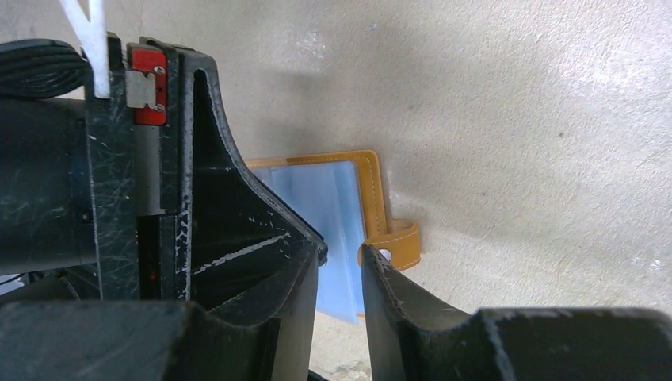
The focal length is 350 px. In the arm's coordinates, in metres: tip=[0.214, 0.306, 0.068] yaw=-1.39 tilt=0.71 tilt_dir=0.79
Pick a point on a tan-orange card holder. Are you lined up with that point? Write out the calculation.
Tan-orange card holder: at (393, 234)
Going straight down, the gripper lands at: (377, 224)
Gap right in the image ≈ 0.010 m
Gap up in the image ≈ -0.003 m
Image right, in the arm's axes = (cos(yaw), sin(yaw)) = (cos(-1.39), sin(-1.39)) = (0.180, -0.984)
Image up, in the arm's axes = (-sin(yaw), cos(yaw)) = (0.984, 0.180)
Move = gap right × image right + gap up × image up = 0.010 × (0.180, -0.984) + (-0.003) × (0.984, 0.180) = (-0.001, -0.010) m
New position = tip + move = (0.214, 0.306) + (-0.001, -0.010) = (0.213, 0.296) m
Length of the move = √((-0.001)² + (-0.010)²) = 0.010 m
Lined up (within 0.02 m)? 0.010 < 0.02, so yes
